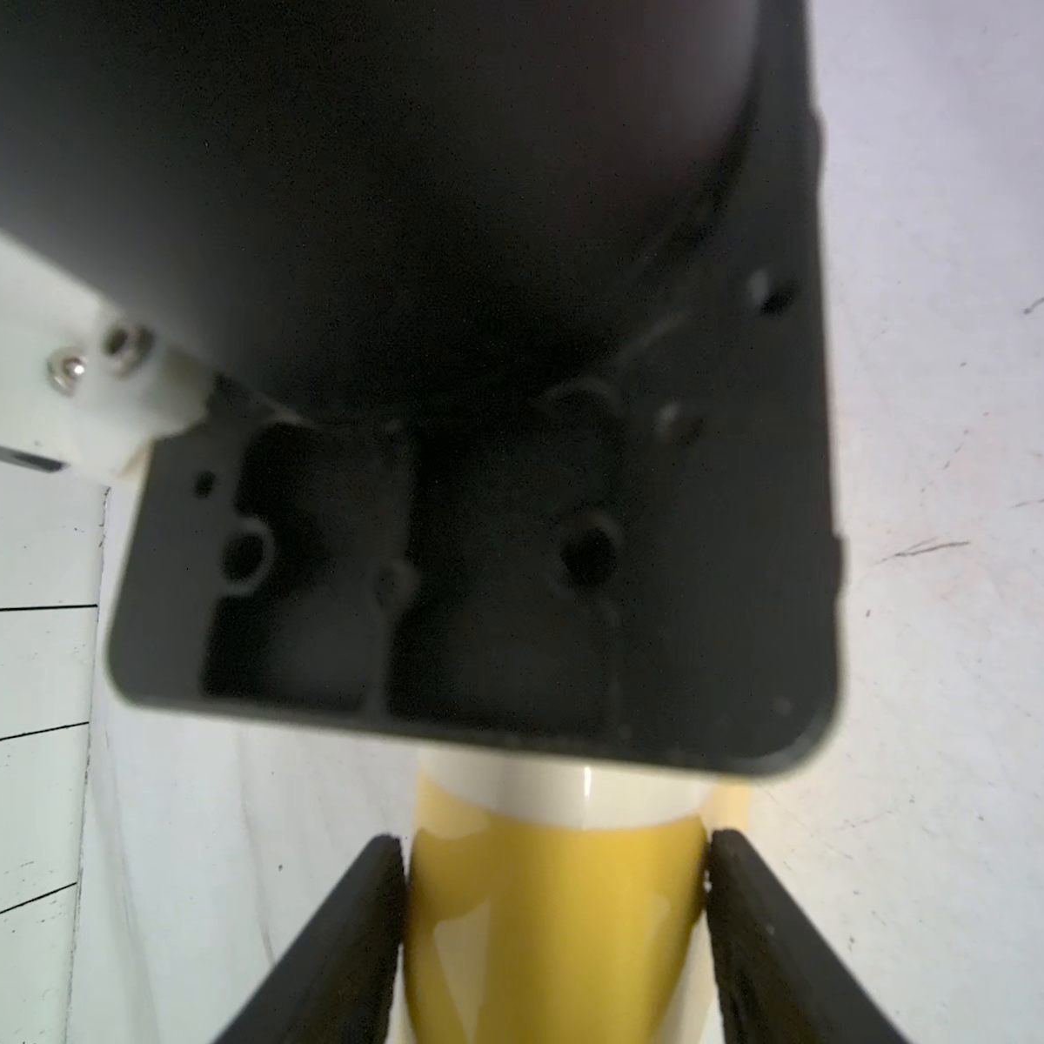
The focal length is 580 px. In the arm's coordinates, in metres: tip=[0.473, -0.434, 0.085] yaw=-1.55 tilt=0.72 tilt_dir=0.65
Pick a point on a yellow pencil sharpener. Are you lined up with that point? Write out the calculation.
Yellow pencil sharpener: at (556, 904)
Going straight down, the gripper lands at: (522, 853)
Offset right in the image ≈ 0.015 m
Offset up in the image ≈ 0.004 m
Image right, in the arm's axes = (cos(yaw), sin(yaw)) = (cos(-1.55), sin(-1.55)) = (0.021, -1.000)
Image up, in the arm's axes = (-sin(yaw), cos(yaw)) = (1.000, 0.021)
Move = offset right × image right + offset up × image up = 0.015 × (0.021, -1.000) + 0.004 × (1.000, 0.021) = (0.004, -0.015) m
Target = tip + move = (0.473, -0.434) + (0.004, -0.015) = (0.477, -0.449) m
Length of the move = √(0.004² + (-0.015)²) = 0.016 m
Lined up (within 0.02 m)? 0.016 < 0.02, so yes
